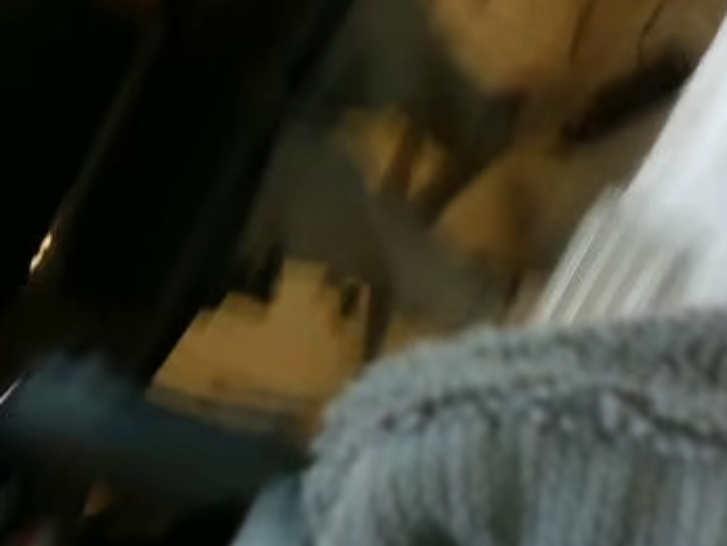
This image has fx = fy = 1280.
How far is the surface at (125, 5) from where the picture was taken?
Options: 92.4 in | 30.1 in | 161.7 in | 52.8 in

52.8 in

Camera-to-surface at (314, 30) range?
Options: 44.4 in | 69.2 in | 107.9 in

44.4 in

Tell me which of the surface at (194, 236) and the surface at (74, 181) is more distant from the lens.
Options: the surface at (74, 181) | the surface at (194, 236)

the surface at (74, 181)

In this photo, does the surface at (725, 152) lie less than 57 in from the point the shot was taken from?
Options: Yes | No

Yes

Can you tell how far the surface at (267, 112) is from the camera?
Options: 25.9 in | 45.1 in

45.1 in

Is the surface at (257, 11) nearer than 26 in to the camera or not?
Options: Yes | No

No

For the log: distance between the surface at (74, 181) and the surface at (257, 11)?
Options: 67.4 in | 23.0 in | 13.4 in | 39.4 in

13.4 in

